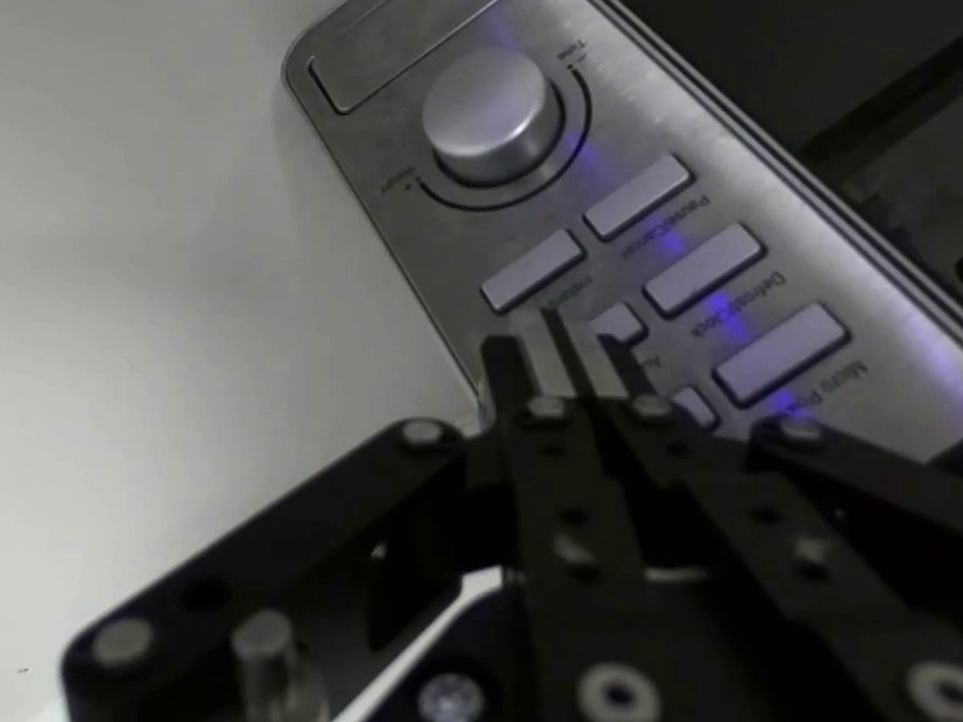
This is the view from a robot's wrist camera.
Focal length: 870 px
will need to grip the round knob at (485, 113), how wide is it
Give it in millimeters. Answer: 31 millimeters
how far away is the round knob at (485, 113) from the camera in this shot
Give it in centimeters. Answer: 20.0 centimeters
